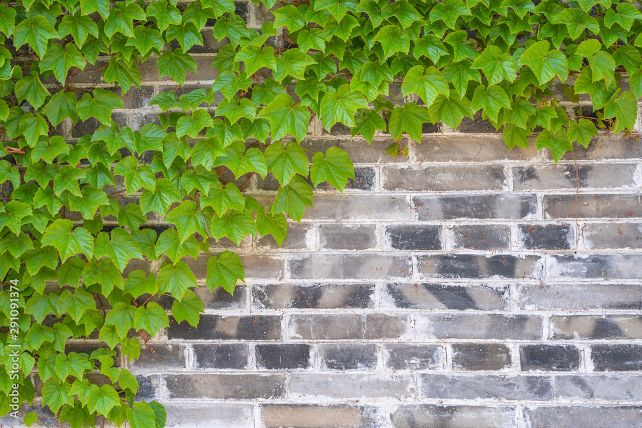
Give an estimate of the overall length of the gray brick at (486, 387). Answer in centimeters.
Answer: 25.0
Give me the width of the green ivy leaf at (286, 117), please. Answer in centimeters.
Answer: 8.0
